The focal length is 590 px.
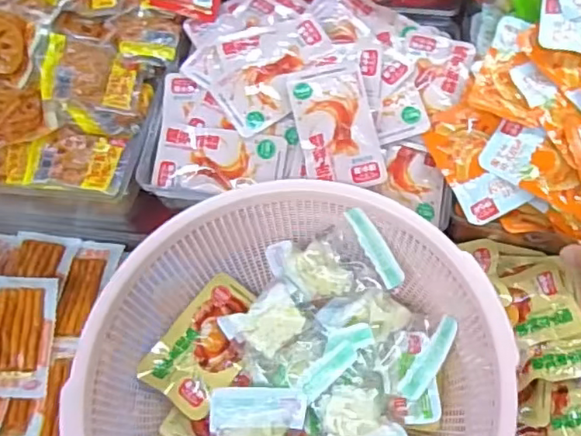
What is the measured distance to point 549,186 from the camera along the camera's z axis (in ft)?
1.719

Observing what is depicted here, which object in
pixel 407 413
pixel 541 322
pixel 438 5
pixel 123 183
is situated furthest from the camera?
pixel 438 5

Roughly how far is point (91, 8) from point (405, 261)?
1.379 ft

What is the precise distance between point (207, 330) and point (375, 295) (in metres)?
0.152

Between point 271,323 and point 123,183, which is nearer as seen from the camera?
point 271,323

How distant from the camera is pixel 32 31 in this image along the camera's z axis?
24.80 inches

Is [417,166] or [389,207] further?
[417,166]

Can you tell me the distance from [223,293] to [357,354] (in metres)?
0.139

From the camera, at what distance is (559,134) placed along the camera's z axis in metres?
0.528

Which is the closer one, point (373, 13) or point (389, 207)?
point (389, 207)

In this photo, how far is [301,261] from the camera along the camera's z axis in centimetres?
53.0

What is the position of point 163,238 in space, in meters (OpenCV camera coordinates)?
(-0.101, 0.017, 0.483)

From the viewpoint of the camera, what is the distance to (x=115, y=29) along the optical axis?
663 mm

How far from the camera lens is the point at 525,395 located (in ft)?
1.702

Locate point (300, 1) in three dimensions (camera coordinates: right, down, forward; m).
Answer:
(0.012, -0.234, 0.652)

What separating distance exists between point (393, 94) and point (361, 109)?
42 mm

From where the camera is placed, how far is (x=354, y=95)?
0.581m

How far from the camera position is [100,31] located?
0.661 meters

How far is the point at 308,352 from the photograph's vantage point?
51.1 centimetres

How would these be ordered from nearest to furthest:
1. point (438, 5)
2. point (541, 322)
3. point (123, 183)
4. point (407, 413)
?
1. point (407, 413)
2. point (541, 322)
3. point (123, 183)
4. point (438, 5)

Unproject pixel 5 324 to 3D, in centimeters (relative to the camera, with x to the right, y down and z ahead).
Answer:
(-28.5, 10.8, 61.9)

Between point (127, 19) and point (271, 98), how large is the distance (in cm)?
18.7

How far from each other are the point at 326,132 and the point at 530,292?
245 mm
